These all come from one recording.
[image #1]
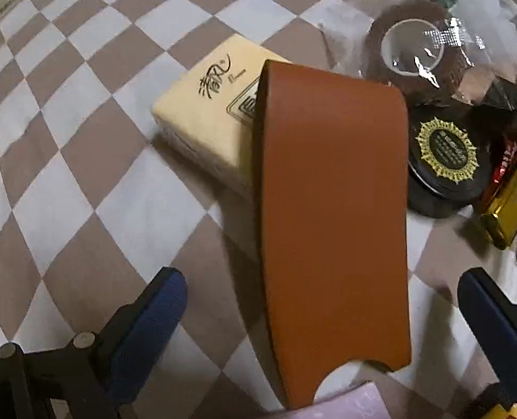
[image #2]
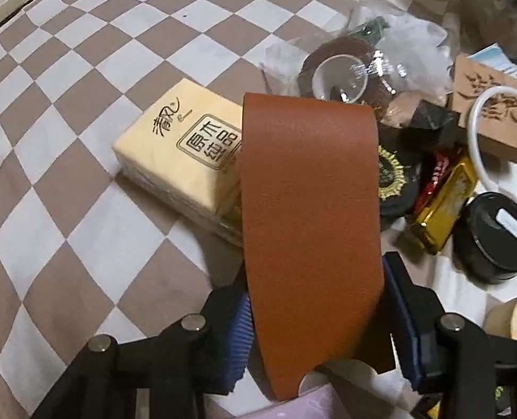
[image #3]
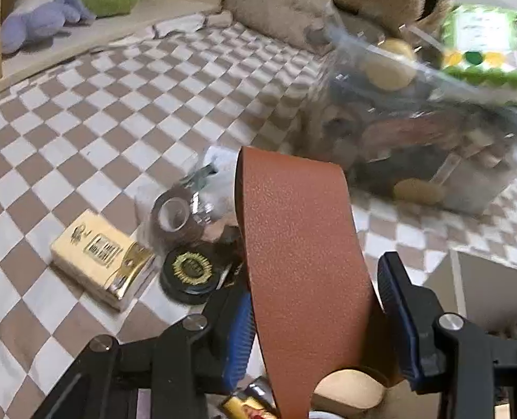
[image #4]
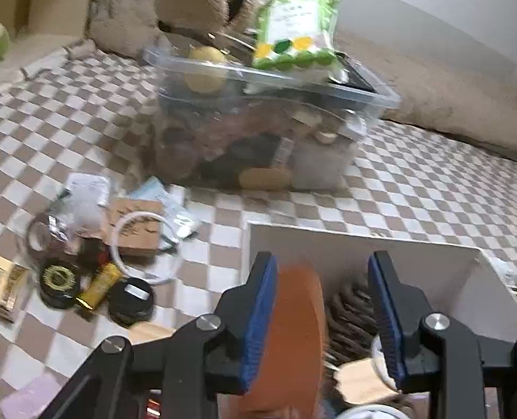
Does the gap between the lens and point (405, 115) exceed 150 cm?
no
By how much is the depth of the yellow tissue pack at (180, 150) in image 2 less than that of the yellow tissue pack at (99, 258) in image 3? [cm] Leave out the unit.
9.7
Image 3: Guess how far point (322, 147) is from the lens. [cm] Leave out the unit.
41.9
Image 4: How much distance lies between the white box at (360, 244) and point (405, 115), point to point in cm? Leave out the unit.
80.5
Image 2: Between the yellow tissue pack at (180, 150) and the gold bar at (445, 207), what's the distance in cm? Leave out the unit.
12.4
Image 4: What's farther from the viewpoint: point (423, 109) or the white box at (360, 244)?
point (423, 109)
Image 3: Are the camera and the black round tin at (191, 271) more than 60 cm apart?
no
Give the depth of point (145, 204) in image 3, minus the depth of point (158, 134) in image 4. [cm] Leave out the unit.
-13.4
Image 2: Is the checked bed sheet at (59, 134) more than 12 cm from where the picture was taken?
yes
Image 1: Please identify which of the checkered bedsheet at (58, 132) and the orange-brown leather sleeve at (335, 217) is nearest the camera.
orange-brown leather sleeve
